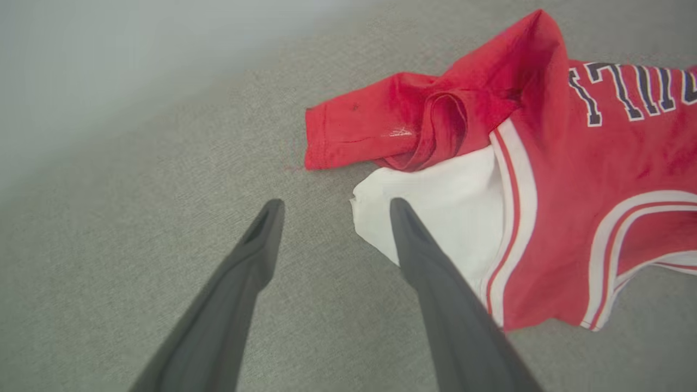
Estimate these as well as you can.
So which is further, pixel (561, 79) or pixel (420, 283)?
pixel (561, 79)
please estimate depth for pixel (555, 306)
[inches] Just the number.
7.0
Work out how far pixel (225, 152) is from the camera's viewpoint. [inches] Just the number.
9.7
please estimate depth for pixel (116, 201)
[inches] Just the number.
9.5
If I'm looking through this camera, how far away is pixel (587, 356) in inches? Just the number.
7.0
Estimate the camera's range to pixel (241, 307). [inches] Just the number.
2.7
